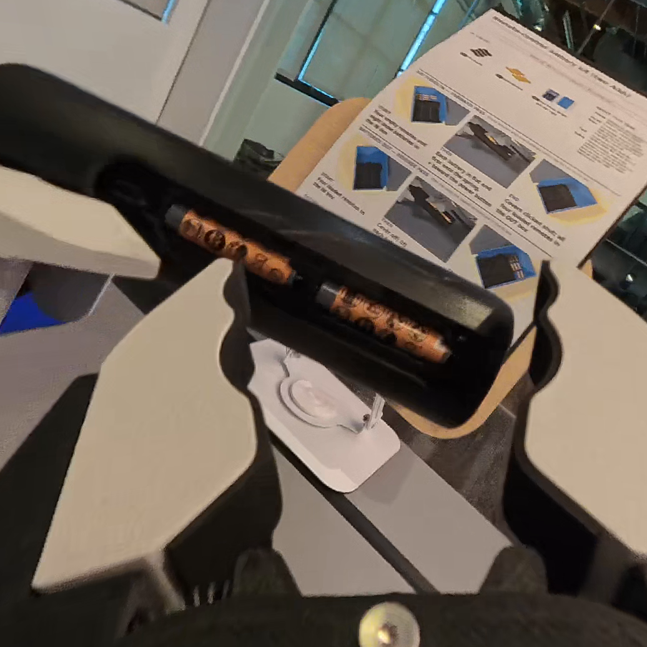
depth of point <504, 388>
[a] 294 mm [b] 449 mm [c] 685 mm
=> b
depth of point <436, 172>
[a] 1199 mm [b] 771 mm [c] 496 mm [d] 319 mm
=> c
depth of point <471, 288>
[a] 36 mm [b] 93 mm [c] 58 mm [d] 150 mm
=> d
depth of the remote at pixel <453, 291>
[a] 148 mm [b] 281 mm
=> a
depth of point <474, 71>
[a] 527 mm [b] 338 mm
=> a
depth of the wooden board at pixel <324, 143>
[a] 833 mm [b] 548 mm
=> b
